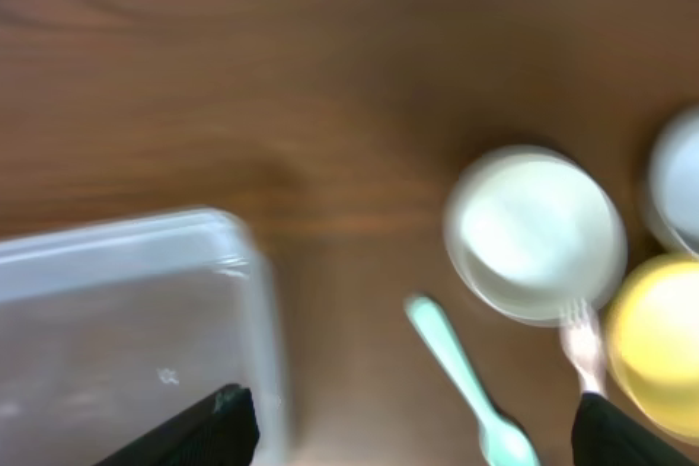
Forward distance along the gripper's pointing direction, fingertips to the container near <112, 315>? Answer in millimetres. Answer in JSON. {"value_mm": 236}
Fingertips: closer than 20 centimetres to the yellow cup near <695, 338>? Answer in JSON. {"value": false}
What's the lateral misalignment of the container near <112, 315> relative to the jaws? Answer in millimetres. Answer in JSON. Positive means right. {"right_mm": -229}
